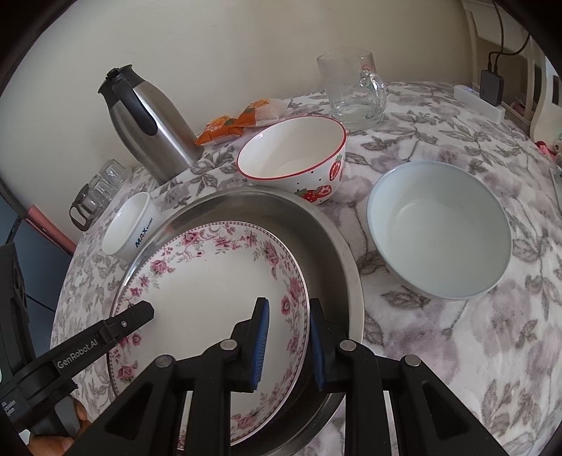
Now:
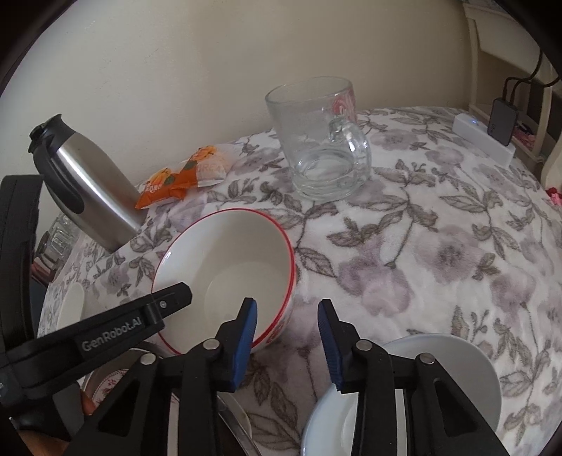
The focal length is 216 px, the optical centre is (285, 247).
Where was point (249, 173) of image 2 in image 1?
[297, 117]
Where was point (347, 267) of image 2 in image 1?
[376, 160]
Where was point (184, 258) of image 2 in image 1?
[260, 147]
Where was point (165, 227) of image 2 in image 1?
[228, 151]
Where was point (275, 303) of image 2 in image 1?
hidden
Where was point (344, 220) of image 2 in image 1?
[372, 137]
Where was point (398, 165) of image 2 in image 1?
[409, 112]
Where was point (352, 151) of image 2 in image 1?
[376, 90]
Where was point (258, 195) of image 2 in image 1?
hidden
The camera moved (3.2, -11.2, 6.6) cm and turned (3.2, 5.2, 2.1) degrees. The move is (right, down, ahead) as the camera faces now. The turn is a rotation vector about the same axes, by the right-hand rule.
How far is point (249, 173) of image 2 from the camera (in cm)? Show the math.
Same point in image 1: (297, 117)
Lens distortion: too large to triangulate
Depth by eye ≈ 28.8 cm
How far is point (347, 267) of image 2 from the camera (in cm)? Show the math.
Same point in image 1: (376, 160)
Lens distortion: too large to triangulate
Depth by eye ≈ 17.5 cm
